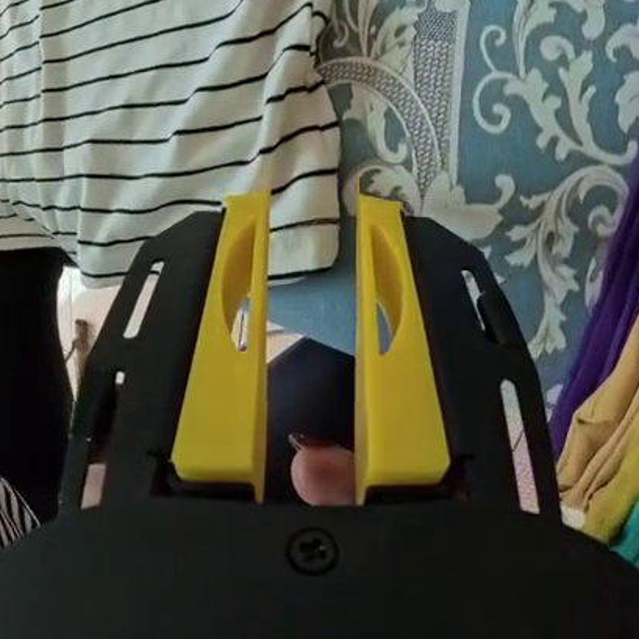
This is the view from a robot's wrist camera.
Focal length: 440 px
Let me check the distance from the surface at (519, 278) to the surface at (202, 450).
18.7 centimetres.

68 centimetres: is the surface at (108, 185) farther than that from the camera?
No.

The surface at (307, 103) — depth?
21.4 centimetres.

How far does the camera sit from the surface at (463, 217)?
20.9 centimetres.

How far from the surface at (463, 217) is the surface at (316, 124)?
9.2 centimetres.

